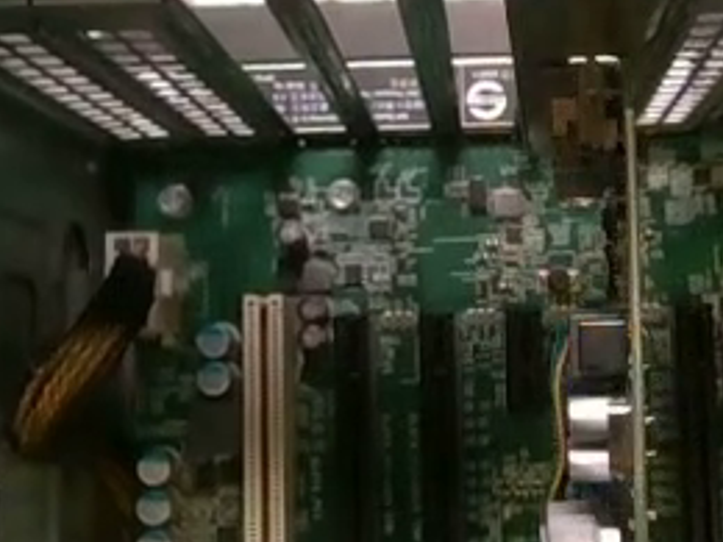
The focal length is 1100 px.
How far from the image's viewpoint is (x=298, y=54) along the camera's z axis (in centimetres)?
20.2

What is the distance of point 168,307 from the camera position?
263 mm

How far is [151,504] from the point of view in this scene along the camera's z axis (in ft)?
0.862

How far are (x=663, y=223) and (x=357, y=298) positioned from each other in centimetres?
7.8

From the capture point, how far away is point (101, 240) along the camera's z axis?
0.279m

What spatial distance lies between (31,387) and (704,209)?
6.23 inches

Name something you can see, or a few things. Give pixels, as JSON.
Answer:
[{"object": "gpu", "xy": [596, 401]}]

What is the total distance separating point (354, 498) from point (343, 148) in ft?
0.280

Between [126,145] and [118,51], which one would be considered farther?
[126,145]

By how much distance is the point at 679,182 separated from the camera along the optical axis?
26.4cm

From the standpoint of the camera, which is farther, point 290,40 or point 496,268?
point 496,268

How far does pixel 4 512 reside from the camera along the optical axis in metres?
0.225

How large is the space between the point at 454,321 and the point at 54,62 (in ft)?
0.366

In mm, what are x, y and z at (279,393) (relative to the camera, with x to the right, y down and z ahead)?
(-18, 28, 257)

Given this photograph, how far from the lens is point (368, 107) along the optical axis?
0.816 ft

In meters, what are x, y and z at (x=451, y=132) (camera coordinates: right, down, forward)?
(0.022, -0.034, 0.266)

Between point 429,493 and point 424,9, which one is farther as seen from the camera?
point 429,493

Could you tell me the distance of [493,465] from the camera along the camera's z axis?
263 millimetres
